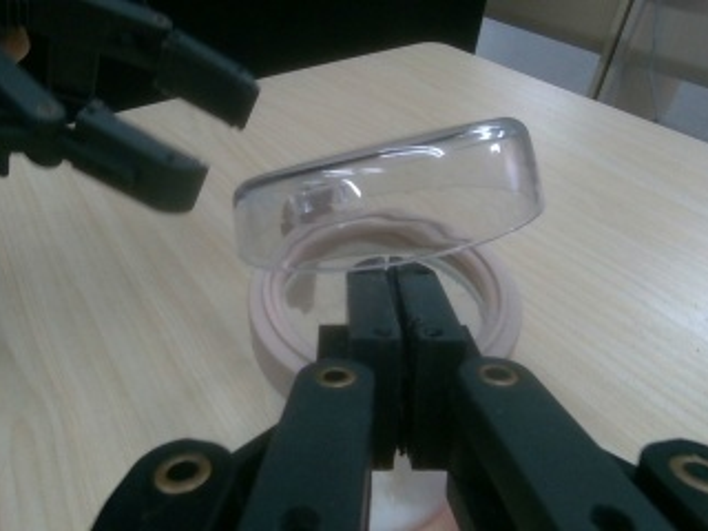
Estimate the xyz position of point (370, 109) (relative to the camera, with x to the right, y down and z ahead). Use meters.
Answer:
(0.015, -0.145, 0.447)

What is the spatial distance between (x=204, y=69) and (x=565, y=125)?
1.151 ft

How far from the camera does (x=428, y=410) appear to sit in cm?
7.7

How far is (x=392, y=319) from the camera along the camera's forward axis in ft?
0.277

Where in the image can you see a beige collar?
(277, 332)

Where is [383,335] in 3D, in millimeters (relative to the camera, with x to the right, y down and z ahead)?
(5, 12, 80)

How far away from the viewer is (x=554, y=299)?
27.1 cm

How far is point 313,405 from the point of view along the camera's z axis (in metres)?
0.063

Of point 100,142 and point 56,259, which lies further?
point 56,259

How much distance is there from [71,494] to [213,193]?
0.210 meters

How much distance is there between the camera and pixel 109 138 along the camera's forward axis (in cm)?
14.0

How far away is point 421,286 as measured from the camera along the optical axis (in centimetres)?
9.5

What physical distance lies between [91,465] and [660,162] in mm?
438

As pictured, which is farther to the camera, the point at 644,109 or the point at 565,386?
the point at 644,109

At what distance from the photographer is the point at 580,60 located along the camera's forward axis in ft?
5.362

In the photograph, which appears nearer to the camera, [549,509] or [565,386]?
[549,509]

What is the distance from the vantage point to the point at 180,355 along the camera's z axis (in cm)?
23.2

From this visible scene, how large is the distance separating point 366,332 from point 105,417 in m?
0.176
